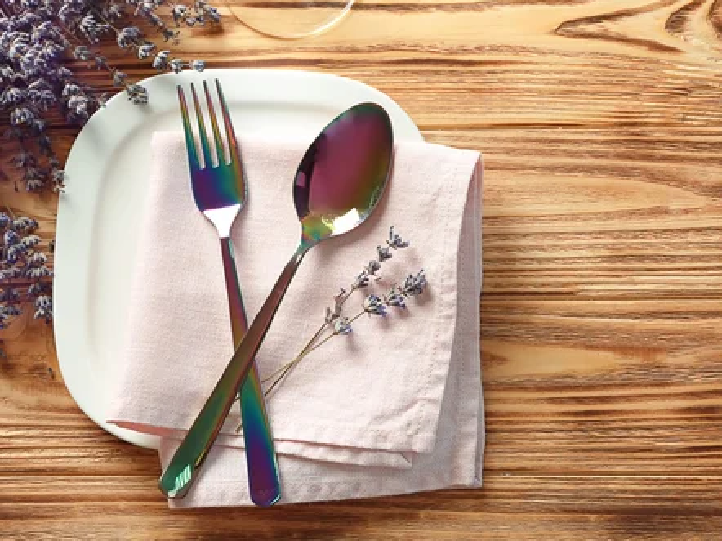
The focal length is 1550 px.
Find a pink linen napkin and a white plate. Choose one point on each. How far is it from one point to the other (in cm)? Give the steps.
Pink linen napkin: pixel (352, 378), depth ≈ 72.4 cm
White plate: pixel (123, 196), depth ≈ 75.5 cm
Difference in the image plane ≈ 14.3 cm
Depth difference = 75.5 - 72.4 = 3.1 cm
Total distance = sqrt(difference in the image plane^2 + depth difference^2) = sqrt(14.3^2 + 3.1^2) = 14.6 cm
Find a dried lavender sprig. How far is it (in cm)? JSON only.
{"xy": [366, 306], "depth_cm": 71.9}
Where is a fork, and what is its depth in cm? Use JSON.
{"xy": [222, 213], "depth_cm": 73.3}
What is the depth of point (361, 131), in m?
0.731
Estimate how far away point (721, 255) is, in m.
0.771
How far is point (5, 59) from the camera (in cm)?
74.4
